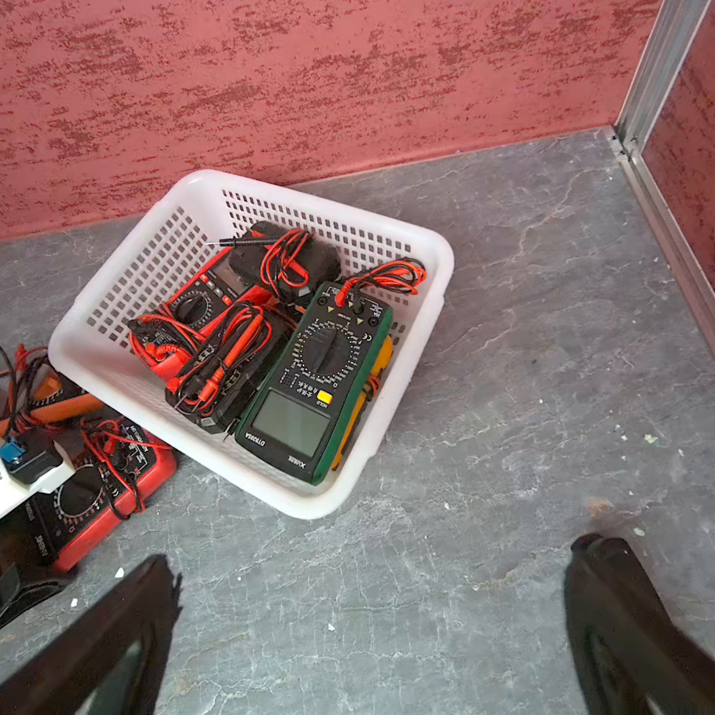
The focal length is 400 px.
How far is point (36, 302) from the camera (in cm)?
58.5
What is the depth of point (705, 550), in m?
0.324
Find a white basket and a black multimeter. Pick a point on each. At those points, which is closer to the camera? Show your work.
White basket: at (212, 204), depth ≈ 49.6 cm
Black multimeter: at (300, 413), depth ≈ 35.3 cm
Comparison: 35.3 < 49.6
Closer to the camera: black multimeter
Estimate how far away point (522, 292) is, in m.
0.455
